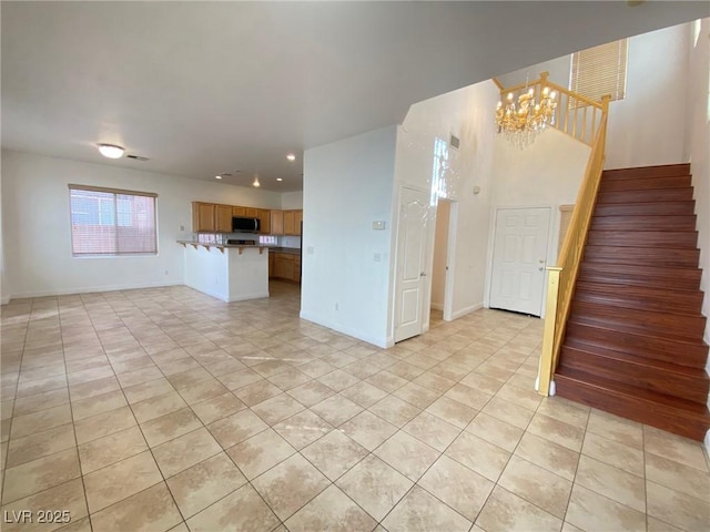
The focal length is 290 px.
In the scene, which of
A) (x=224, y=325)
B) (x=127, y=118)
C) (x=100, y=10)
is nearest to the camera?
(x=100, y=10)

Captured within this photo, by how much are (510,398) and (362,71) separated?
314cm

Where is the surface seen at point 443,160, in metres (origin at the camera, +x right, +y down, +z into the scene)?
(1.32, -1.58, 4.34)

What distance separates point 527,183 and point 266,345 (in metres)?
5.34

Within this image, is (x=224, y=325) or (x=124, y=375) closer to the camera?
(x=124, y=375)

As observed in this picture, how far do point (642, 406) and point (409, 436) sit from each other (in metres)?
1.95

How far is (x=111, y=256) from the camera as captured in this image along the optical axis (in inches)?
253

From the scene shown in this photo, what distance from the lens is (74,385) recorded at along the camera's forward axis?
2.65 metres

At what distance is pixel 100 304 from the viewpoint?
5.38 metres

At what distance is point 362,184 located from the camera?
12.6 feet

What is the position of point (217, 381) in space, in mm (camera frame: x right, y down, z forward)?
(-1309, 1108, 2775)

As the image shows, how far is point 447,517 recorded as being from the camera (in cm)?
151

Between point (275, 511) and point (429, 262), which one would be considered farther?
point (429, 262)

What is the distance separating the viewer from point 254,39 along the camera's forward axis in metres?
2.03

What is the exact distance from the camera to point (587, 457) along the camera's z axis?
6.42ft

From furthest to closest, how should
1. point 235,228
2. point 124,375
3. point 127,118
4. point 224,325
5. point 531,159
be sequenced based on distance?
point 235,228
point 531,159
point 224,325
point 127,118
point 124,375

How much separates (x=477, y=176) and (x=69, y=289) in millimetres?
8440

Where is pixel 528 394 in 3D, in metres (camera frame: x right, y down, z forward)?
(1.64, 1.21, 2.74)

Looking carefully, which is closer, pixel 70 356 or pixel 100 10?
pixel 100 10

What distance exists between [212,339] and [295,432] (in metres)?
2.25

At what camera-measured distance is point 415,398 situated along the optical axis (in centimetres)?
261

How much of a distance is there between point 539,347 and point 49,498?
4744 millimetres

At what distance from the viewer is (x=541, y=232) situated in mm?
5270
